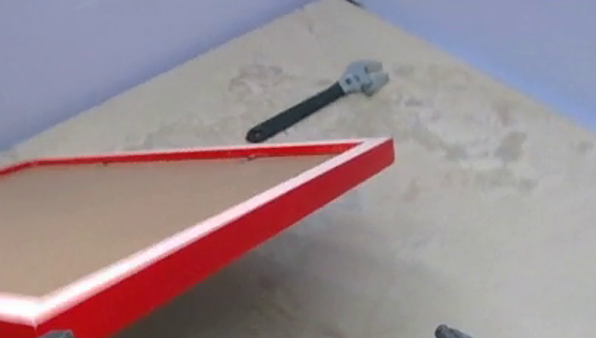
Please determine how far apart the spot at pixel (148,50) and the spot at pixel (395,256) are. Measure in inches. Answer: 17.5 inches
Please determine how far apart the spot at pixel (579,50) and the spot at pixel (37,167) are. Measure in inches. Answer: 22.5 inches
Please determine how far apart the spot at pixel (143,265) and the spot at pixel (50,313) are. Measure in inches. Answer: 1.9 inches
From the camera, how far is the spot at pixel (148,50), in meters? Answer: 0.828 meters
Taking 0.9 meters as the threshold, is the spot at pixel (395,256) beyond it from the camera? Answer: no
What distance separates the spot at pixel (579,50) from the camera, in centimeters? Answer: 65.2 centimeters
